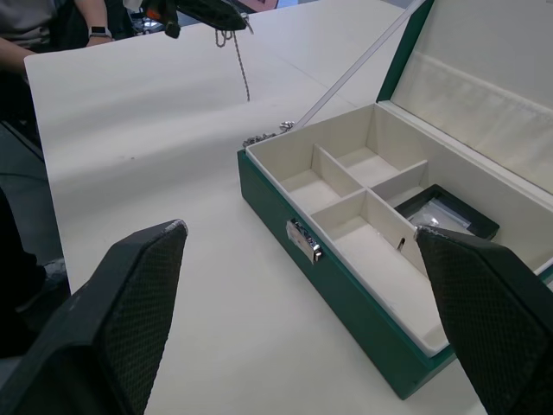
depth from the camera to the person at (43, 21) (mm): 1039
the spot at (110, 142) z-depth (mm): 421
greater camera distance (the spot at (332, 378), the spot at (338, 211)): spot at (338, 211)
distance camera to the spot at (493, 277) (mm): 69
